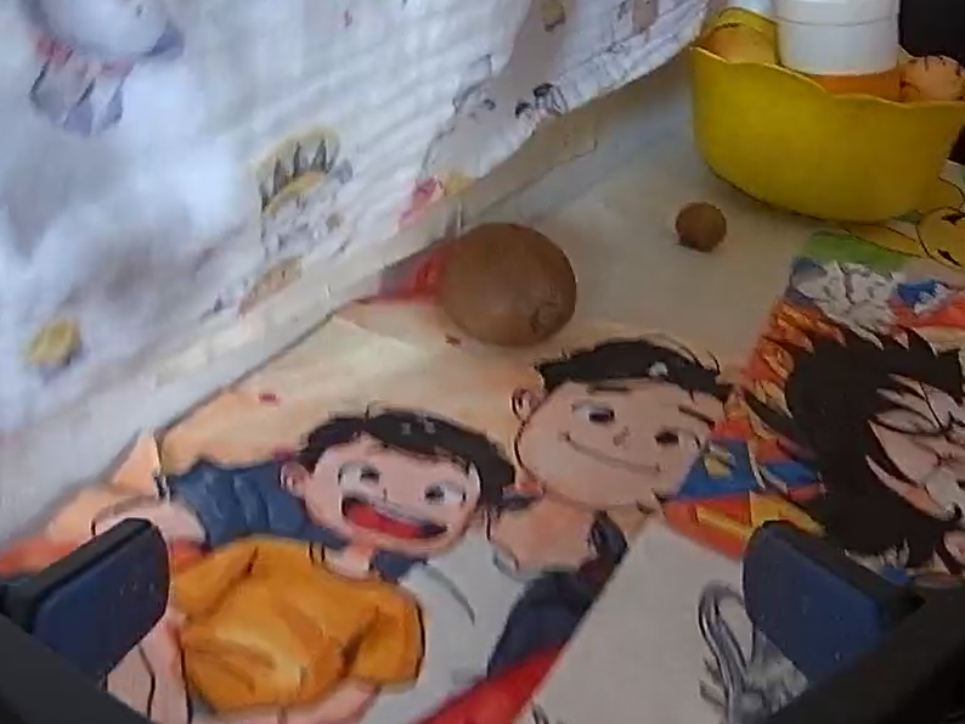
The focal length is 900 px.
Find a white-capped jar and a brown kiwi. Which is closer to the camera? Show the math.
White-capped jar: pixel (833, 26), depth ≈ 49.1 cm
Brown kiwi: pixel (511, 284), depth ≈ 37.5 cm
Comparison: 37.5 < 49.1
Closer to the camera: brown kiwi
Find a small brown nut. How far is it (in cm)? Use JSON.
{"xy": [698, 226], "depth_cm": 49.7}
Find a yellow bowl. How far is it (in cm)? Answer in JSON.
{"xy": [813, 151], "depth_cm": 49.8}
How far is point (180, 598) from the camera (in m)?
0.251
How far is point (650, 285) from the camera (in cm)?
45.9
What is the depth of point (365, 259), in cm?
35.5
